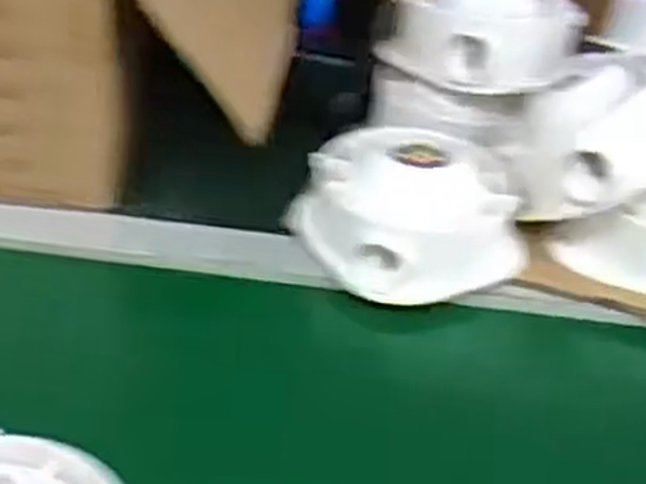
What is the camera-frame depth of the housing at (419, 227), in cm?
68.2
